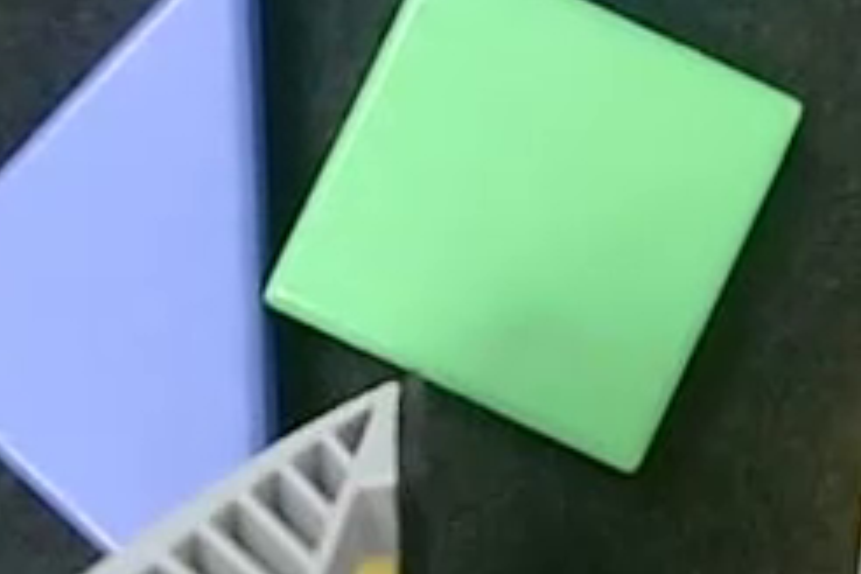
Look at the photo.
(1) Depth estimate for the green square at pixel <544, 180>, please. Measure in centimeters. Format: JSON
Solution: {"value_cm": 13.2}
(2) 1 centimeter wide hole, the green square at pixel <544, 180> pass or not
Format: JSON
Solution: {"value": false}
